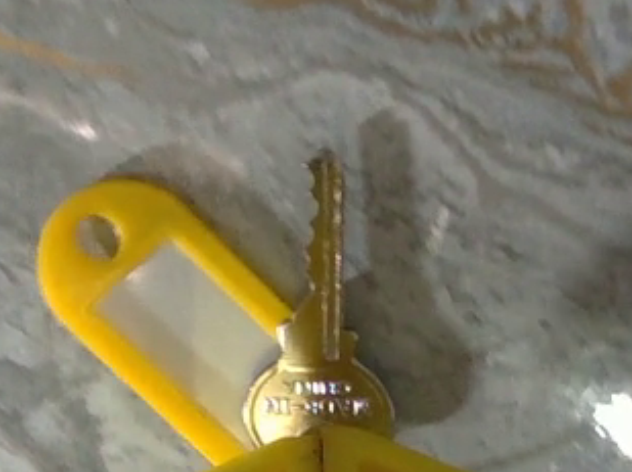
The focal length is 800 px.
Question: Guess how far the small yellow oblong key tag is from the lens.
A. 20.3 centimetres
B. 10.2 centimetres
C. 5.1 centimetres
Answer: B. 10.2 centimetres

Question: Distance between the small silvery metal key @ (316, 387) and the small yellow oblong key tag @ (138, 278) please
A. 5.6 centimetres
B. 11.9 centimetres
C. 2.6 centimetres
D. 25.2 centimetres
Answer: C. 2.6 centimetres

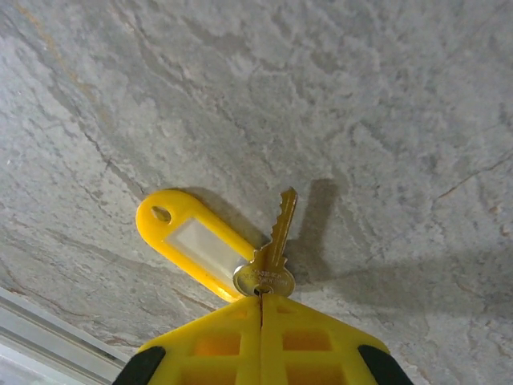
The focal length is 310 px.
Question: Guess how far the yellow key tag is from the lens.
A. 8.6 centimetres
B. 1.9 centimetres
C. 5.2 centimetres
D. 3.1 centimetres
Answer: A. 8.6 centimetres

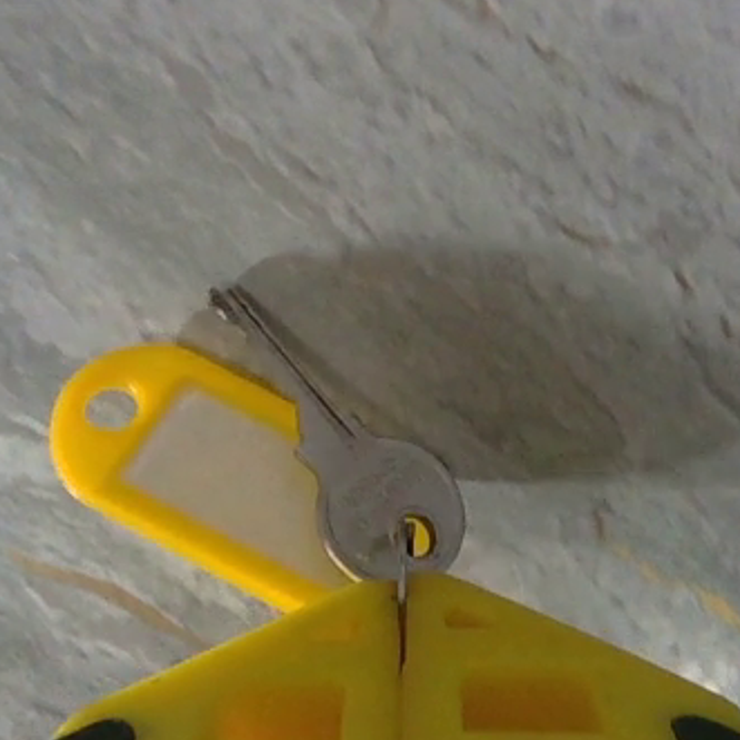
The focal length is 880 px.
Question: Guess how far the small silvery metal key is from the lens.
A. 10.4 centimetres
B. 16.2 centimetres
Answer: A. 10.4 centimetres

